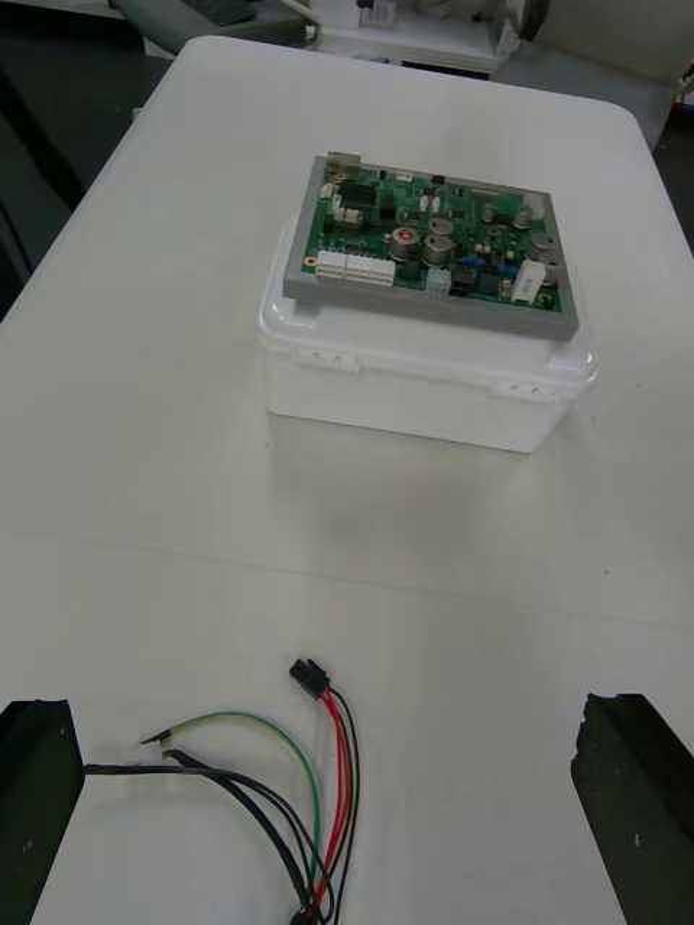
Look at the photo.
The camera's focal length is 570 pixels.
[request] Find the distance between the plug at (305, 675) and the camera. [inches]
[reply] 14.1 in.
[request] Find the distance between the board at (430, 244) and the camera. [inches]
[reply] 14.9 in.
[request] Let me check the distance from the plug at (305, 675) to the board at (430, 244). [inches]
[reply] 11.5 in.
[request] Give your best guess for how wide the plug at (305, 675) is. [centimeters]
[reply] 1.7 cm.
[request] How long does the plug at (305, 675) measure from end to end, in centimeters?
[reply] 2.5 cm.
